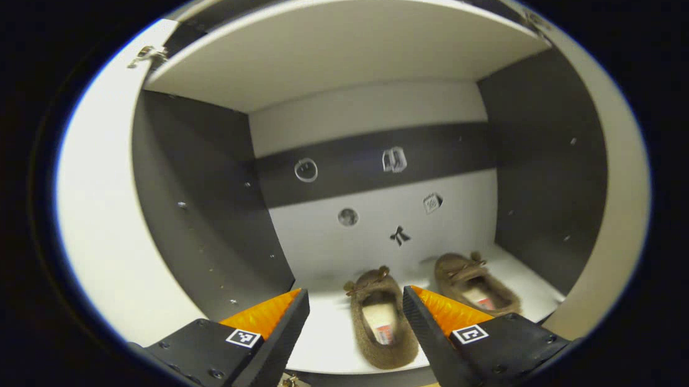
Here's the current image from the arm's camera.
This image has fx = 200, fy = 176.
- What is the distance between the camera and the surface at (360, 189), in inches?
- 14.9 inches.
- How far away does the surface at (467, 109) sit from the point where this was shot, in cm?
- 32.6 centimetres.
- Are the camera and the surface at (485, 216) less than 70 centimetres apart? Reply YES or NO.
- YES.
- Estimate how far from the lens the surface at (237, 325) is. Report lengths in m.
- 0.075 metres.
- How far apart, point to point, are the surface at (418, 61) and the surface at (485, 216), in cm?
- 39.0 centimetres.
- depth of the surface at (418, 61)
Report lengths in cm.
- 23.0 centimetres.
